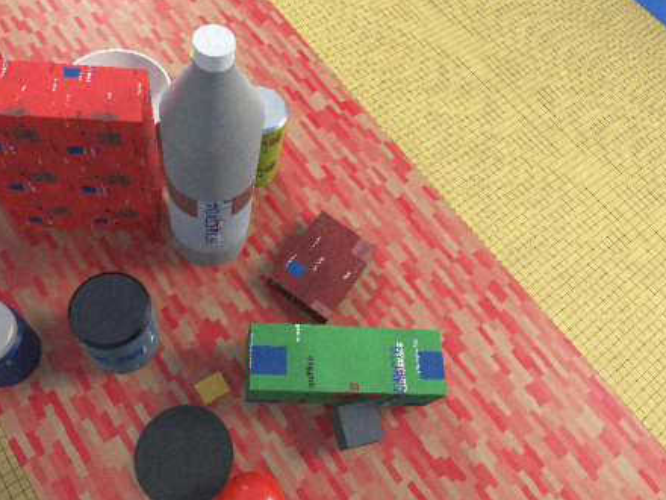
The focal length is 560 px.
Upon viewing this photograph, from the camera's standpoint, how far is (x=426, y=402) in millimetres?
606

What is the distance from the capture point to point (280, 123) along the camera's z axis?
0.601m

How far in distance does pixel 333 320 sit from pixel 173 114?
0.317 m

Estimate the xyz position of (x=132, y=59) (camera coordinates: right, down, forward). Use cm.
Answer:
(-26.2, -24.8, 70.4)

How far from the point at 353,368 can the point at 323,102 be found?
0.393 meters

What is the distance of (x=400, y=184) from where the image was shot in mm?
748

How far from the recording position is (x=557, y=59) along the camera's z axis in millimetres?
1880

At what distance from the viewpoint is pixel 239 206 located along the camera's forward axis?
1.771 ft

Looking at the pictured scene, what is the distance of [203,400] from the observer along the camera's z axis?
0.570m

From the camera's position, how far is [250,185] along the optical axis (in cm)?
52.4

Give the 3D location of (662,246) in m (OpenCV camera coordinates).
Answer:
(0.910, -0.012, 1.640)

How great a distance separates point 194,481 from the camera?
0.545 m

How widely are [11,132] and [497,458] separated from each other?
58.2cm

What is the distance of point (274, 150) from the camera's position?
2.092ft

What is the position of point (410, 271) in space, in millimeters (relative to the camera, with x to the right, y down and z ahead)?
(94, 26, 697)
